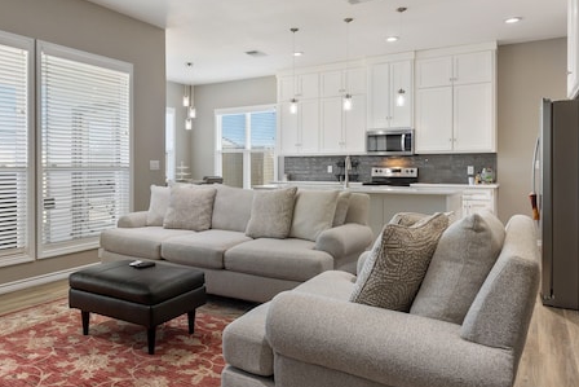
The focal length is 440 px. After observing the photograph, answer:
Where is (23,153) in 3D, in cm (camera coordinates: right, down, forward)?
(-256, -39, 403)

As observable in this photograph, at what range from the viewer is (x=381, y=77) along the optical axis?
713 cm

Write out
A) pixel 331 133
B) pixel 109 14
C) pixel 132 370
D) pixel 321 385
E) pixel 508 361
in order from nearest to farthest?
1. pixel 508 361
2. pixel 321 385
3. pixel 132 370
4. pixel 109 14
5. pixel 331 133

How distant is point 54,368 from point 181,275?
90 cm

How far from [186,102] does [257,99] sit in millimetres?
1441

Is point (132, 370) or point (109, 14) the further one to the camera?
point (109, 14)

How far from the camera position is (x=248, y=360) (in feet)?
5.56

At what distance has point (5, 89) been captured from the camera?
3.87 m

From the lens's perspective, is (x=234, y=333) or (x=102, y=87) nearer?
(x=234, y=333)

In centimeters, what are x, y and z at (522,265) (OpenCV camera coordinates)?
(66, 21, 136)

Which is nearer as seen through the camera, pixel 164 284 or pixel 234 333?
pixel 234 333

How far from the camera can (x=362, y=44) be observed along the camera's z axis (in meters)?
6.52

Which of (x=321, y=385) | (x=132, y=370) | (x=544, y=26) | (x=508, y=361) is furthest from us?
(x=544, y=26)

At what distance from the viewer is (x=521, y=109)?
21.9 ft

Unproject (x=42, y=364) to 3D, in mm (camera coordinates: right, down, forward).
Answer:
(-1443, 995, 2472)

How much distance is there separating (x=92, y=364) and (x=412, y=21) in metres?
5.06

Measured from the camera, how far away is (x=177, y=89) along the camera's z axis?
898cm

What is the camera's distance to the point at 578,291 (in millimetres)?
3848

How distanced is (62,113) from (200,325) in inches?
110

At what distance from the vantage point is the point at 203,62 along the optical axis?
24.3ft

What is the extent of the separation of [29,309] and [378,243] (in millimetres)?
3085

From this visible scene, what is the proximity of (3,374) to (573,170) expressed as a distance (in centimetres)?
435

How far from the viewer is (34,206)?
412cm
